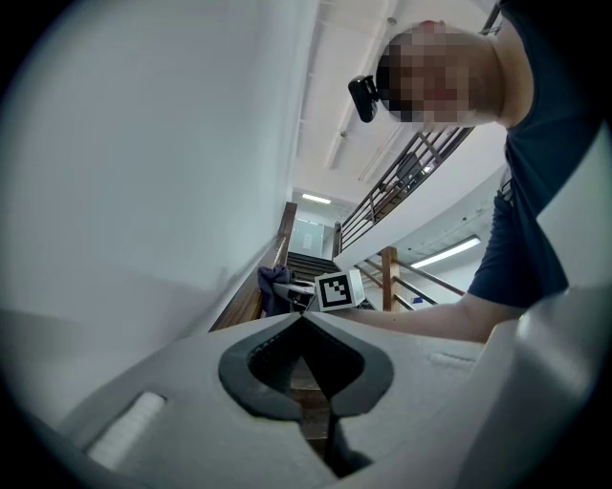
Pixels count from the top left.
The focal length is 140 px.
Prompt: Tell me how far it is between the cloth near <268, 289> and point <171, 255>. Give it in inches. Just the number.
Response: 8.2

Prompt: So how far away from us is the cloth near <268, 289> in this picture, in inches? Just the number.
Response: 11.9

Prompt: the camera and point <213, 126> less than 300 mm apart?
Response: yep

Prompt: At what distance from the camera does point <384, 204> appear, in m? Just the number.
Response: 2.103

